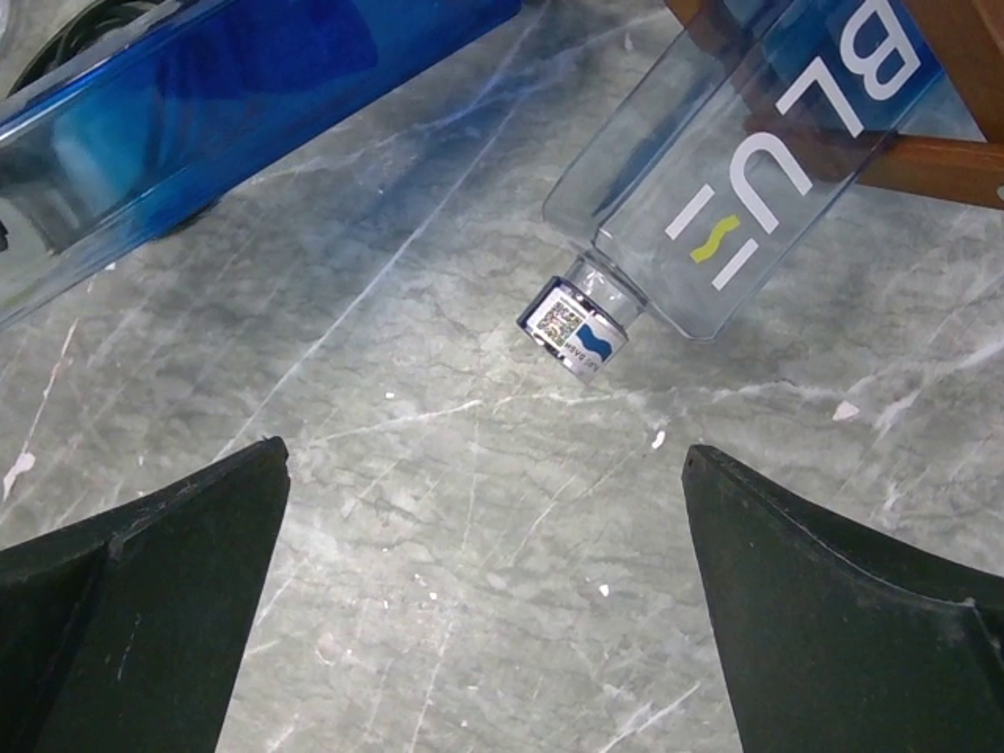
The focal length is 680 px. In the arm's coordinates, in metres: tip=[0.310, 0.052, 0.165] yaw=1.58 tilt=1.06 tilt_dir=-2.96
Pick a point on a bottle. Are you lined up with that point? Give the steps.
Bottle: at (785, 85)
Going straight down, the gripper lands at: (604, 472)
Offset right in the image: about 0.074 m
Offset up in the image: about 0.108 m
Image right, in the arm's axes = (cos(yaw), sin(yaw)) = (cos(1.58), sin(1.58)) = (-0.009, 1.000)
Image up, in the arm's axes = (-sin(yaw), cos(yaw)) = (-1.000, -0.009)
Move = offset right * image right + offset up * image up = 0.074 * (-0.009, 1.000) + 0.108 * (-1.000, -0.009) = (-0.109, 0.073) m
Goal = tip + move = (0.310, 0.052) + (-0.109, 0.073) = (0.201, 0.125) m
Distance to move = sqrt((-0.109)^2 + 0.073^2) = 0.131 m
Lined up (within 0.02 m)? 0.131 >= 0.02, so no
